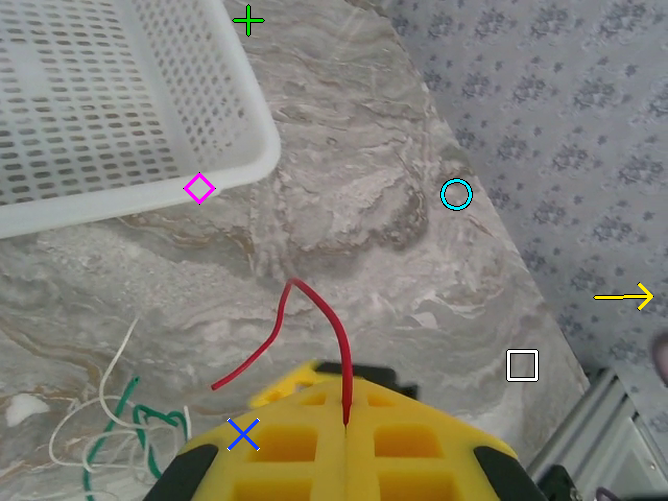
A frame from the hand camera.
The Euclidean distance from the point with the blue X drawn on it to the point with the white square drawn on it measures 526 millimeters.
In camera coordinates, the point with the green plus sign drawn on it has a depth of 488 millimeters.
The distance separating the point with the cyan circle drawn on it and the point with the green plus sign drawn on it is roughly 347 millimeters.
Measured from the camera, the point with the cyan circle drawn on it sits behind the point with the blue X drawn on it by 505 millimeters.
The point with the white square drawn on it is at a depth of 516 millimeters.
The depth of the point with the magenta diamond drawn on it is 263 millimeters.
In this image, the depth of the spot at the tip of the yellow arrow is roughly 550 millimeters.
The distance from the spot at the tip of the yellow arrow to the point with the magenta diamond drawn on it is 598 millimeters.
